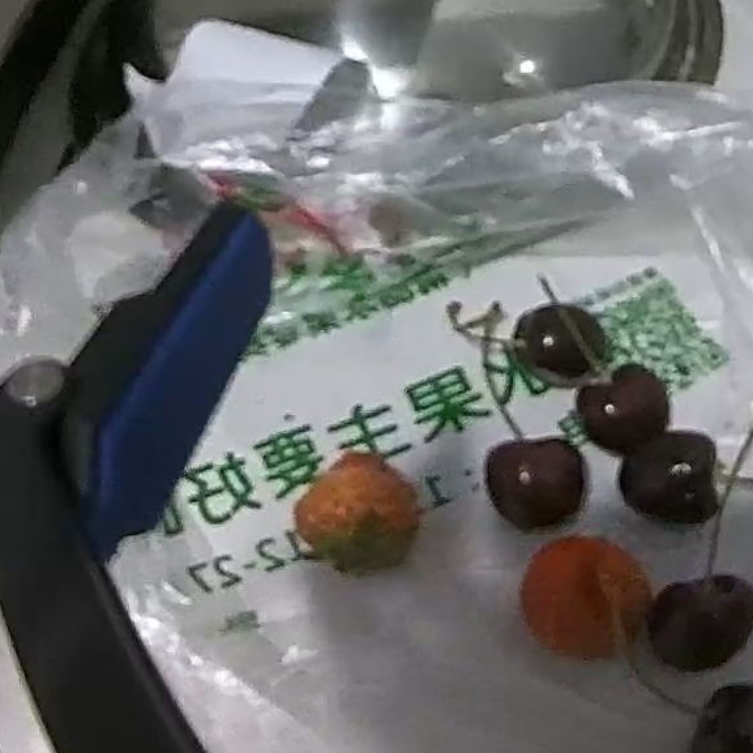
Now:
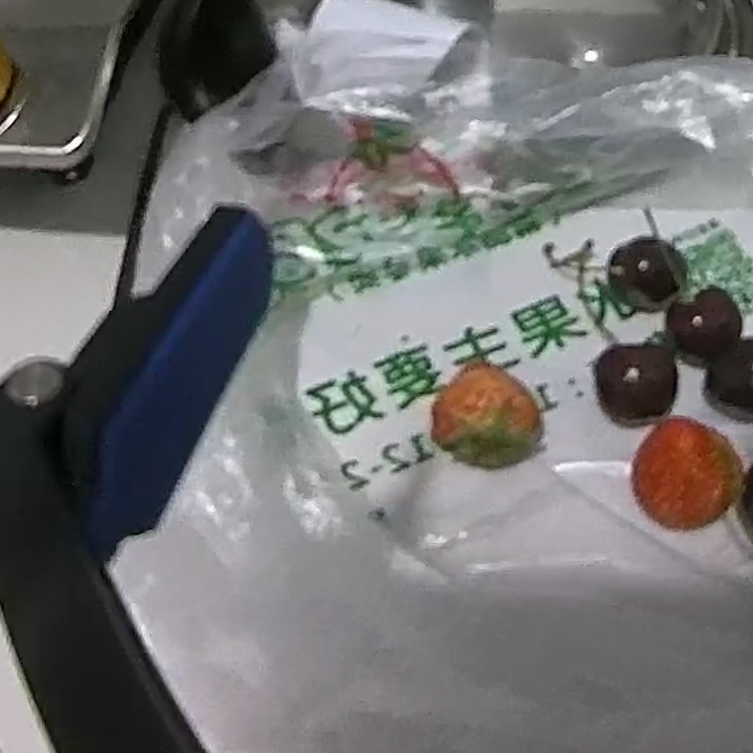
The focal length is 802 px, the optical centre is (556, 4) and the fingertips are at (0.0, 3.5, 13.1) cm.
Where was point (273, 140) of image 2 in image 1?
[143, 195]
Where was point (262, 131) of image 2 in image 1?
[123, 190]
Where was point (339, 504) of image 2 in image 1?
[182, 616]
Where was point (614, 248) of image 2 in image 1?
[519, 316]
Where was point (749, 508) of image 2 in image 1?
[657, 639]
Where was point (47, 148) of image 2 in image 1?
out of view
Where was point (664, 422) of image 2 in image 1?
[561, 534]
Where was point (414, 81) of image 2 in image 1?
[279, 131]
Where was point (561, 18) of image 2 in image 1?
[497, 24]
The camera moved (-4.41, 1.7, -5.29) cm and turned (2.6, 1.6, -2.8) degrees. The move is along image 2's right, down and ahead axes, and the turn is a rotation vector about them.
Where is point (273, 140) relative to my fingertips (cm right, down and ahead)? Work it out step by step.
Same point in image 1: (143, 195)
Lens distortion: too large to triangulate
Estimated depth ≈ 27.9 cm
Right of the camera ≈ -10.4 cm
Down from the camera ≈ 5.0 cm
Offset = (right, down, depth) - fingertips = (-10.4, 5.0, 27.9) - (0.0, 3.5, 13.1) = (-10.4, 1.5, 14.8) cm
Between the fingers? no
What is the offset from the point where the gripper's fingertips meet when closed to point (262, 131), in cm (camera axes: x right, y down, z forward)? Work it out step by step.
Same point in image 1: (123, 190)
Lens distortion: too large to triangulate
Estimated depth ≈ 27.0 cm
Right of the camera ≈ -10.5 cm
Down from the camera ≈ 4.5 cm
Offset = (right, down, depth) - fingertips = (-10.5, 4.5, 27.0) - (0.0, 3.5, 13.1) = (-10.5, 1.0, 13.9) cm
Between the fingers? no
